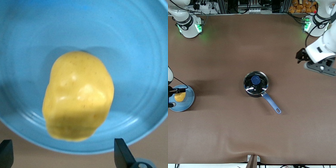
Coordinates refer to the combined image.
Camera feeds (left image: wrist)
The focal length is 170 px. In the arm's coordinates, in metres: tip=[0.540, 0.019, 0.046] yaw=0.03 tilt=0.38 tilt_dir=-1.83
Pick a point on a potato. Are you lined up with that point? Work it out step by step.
Potato: pixel (78, 101)
Going straight down, the gripper lands at: (64, 139)
Error right in the picture ≈ 0.013 m
Error up in the picture ≈ 0.045 m
Picture right, in the arm's axes = (cos(yaw), sin(yaw)) = (cos(0.03), sin(0.03)) = (1.000, 0.030)
Picture up, in the arm's axes = (-sin(yaw), cos(yaw)) = (-0.030, 1.000)
Move = error right × picture right + error up × picture up = 0.013 × (1.000, 0.030) + 0.045 × (-0.030, 1.000) = (0.012, 0.045) m
New position = tip + move = (0.540, 0.019) + (0.012, 0.045) = (0.552, 0.064) m
Length of the move = √(0.012² + 0.045²) = 0.047 m
Lined up (within 0.02 m)? 0.047 ≥ 0.02, so no
